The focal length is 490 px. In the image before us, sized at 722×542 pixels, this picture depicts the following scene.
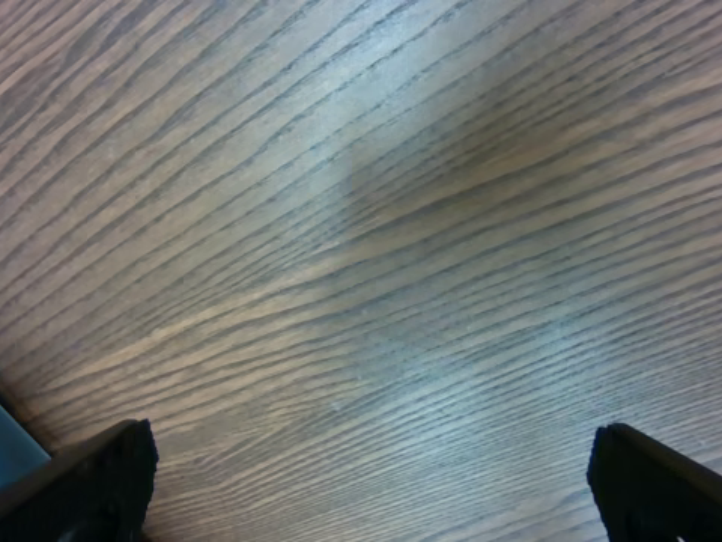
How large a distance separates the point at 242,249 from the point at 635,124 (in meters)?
0.164

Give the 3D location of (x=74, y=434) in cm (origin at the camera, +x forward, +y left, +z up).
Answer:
(27.4, 16.0, -9.1)

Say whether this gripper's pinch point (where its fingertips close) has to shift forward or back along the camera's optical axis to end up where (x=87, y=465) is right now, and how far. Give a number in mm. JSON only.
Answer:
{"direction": "back", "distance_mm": 20}

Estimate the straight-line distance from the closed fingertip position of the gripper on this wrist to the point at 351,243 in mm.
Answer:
122

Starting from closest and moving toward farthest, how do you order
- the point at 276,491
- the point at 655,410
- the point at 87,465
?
1. the point at 87,465
2. the point at 655,410
3. the point at 276,491

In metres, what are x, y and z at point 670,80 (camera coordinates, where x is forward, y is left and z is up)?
(0.168, -0.109, 0.067)

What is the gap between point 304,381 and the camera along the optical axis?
0.238 metres

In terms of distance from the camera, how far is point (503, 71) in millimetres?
175

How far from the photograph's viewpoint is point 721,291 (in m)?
0.191

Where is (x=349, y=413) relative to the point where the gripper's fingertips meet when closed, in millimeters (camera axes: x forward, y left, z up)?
(146, 7, -36)

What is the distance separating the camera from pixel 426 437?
239 millimetres

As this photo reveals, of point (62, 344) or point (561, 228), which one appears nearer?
point (561, 228)

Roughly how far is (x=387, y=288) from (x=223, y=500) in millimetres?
164

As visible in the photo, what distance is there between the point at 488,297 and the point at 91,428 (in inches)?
8.89

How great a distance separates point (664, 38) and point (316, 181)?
135mm

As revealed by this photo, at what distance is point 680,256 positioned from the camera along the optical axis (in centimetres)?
18.9

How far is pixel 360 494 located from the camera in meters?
0.259

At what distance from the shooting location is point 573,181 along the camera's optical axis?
7.28 inches

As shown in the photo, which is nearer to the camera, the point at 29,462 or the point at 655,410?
the point at 655,410

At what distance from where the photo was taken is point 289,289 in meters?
0.220

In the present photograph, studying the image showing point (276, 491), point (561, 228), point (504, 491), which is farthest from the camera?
point (276, 491)

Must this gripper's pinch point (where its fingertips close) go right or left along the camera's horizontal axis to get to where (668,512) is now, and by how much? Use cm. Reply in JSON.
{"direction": "right", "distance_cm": 4.4}

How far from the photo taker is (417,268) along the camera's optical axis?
0.681ft

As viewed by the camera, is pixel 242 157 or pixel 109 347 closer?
pixel 242 157

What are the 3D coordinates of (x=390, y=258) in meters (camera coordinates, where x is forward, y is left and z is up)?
(0.208, -0.013, 0.005)

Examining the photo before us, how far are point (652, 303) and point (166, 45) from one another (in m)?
0.220

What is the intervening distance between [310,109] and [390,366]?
0.389 feet
